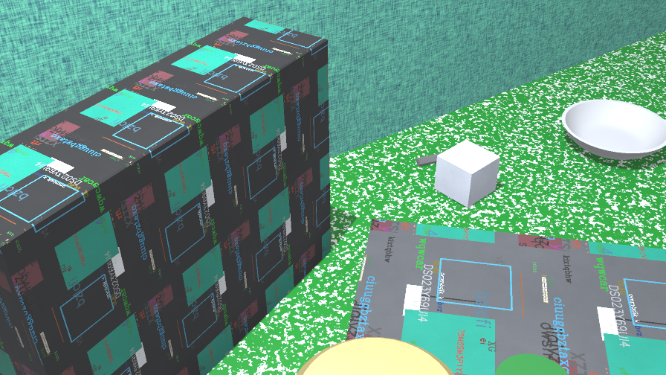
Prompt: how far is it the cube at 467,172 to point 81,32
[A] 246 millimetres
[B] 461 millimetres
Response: B

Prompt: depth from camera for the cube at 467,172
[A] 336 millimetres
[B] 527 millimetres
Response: B

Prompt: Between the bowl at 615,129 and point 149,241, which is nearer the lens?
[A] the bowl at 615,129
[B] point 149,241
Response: B

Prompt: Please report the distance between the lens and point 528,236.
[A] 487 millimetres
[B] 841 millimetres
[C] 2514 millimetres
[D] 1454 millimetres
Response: A

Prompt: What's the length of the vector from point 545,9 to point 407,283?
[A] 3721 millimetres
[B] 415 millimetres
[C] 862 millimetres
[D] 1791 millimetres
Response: C

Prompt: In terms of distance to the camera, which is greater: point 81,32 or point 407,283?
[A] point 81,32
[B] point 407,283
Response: A

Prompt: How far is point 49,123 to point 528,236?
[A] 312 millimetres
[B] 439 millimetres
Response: A

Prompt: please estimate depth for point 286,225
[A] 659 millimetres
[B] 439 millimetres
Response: B

